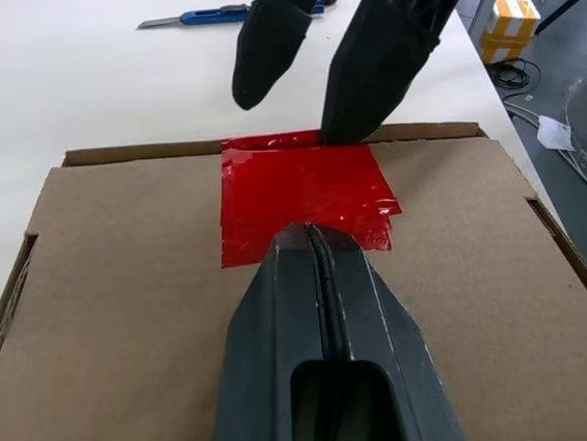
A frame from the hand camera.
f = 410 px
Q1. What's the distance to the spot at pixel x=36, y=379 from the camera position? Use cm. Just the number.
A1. 8.4

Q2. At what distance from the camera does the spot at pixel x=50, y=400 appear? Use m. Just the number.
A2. 0.081

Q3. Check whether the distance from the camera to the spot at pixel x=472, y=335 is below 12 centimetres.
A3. Yes

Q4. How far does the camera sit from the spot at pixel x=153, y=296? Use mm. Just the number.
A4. 98

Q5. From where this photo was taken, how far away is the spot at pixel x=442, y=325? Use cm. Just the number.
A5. 9.6

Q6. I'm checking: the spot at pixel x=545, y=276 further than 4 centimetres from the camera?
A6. Yes

